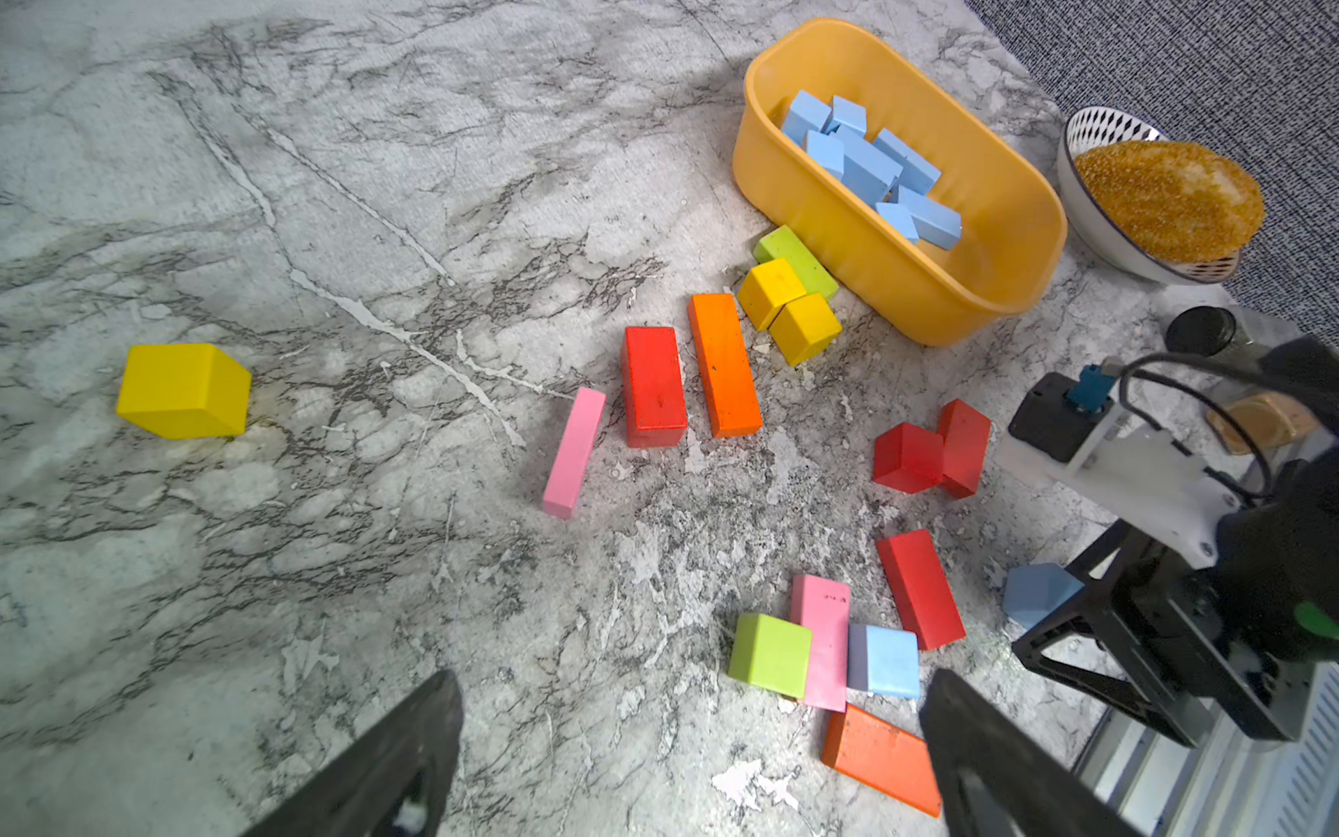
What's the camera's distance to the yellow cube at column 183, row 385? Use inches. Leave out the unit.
7.7
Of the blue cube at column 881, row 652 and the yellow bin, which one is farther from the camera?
yellow bin
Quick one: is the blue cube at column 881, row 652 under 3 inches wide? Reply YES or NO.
YES.
